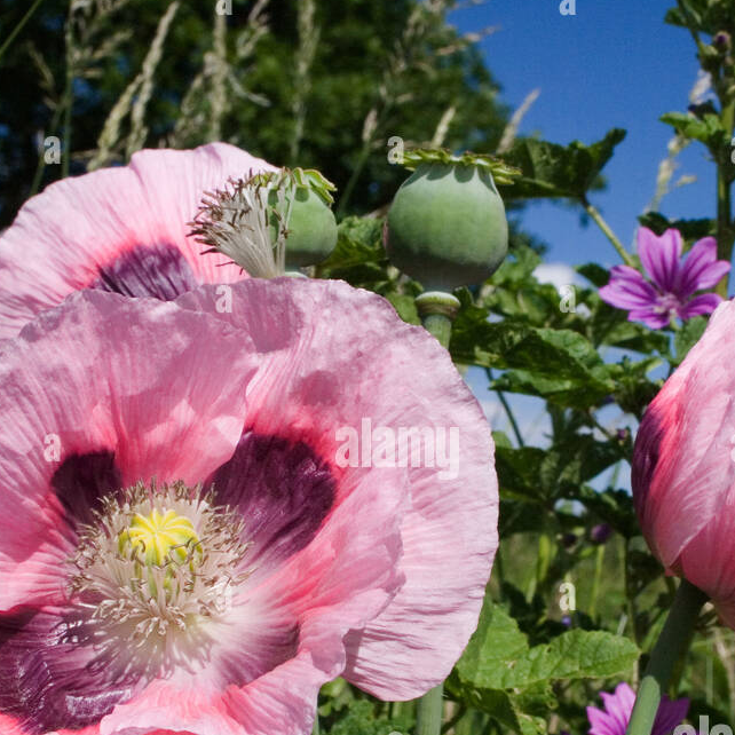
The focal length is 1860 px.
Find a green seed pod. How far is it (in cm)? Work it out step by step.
Pixel: (448, 222)
Edge pixels: (436, 290), (458, 158)
Apparent size = sqrt((458 - 436)**2 + (290 - 158)**2) = 134 px
Actual size ~ 2.3 cm
Depth = focal length * actual size / apparent size = 1860 * 2.3 / 134 = 31.9 cm
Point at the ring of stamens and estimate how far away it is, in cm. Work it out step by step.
Pixel: (159, 574)
Edge pixels: (140, 672), (178, 481)
Apparent size = sqrt((178 - 140)**2 + (672 - 481)**2) = 195 px
Actual size ~ 3.5 cm
Depth = focal length * actual size / apparent size = 1860 * 3.5 / 195 = 33.4 cm
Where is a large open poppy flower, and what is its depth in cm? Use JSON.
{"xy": [157, 570], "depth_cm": 32.4}
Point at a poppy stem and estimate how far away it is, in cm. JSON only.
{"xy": [428, 702], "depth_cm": 31.9}
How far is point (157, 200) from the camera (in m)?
0.380
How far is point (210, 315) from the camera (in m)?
0.305
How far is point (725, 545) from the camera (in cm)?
32.3
